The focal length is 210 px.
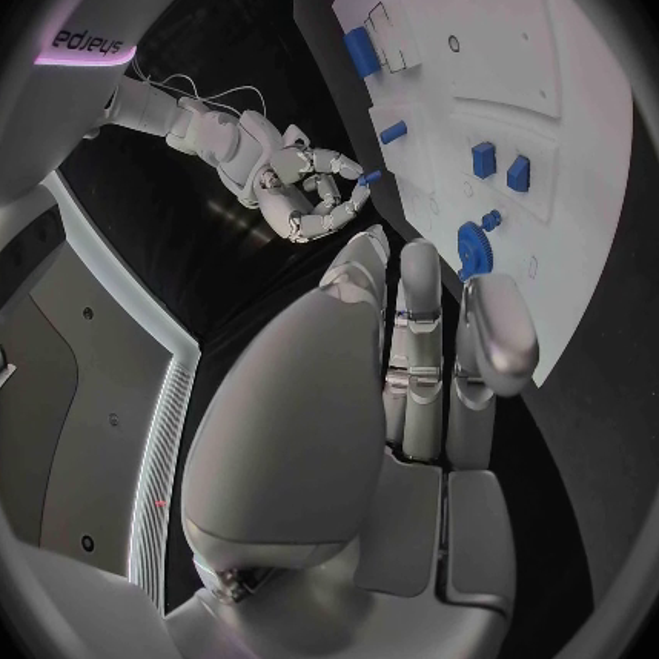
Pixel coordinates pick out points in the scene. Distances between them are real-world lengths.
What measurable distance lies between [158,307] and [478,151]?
1.543 meters

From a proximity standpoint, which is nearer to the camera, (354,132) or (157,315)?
(354,132)

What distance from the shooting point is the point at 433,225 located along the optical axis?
0.309m

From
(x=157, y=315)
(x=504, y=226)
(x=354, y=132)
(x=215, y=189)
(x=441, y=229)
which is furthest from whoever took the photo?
(x=157, y=315)

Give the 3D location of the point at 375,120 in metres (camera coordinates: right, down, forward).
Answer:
(0.078, -0.285, 0.282)

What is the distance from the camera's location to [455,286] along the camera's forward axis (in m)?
0.336

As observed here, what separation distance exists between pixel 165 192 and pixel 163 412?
3.534 feet

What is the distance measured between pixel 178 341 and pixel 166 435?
524mm

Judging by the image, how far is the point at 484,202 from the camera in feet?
0.532

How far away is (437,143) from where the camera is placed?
0.623ft

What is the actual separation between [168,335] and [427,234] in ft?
4.868

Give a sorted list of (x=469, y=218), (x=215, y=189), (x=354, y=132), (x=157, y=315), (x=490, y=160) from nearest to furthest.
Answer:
(x=490, y=160) → (x=469, y=218) → (x=354, y=132) → (x=215, y=189) → (x=157, y=315)

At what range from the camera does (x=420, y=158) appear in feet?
0.745

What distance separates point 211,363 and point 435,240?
4.643 ft

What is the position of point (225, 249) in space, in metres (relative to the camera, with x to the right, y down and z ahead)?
(-0.599, -0.366, 1.074)

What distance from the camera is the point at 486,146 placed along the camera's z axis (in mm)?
113

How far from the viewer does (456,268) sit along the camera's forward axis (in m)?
0.294

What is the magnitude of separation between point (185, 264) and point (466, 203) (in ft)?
4.357

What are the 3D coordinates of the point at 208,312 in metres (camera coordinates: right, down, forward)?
(-0.850, -0.094, 1.313)

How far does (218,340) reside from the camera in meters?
1.352

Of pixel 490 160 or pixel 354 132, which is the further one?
pixel 354 132

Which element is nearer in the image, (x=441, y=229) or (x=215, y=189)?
(x=441, y=229)

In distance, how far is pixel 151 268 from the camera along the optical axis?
0.954m
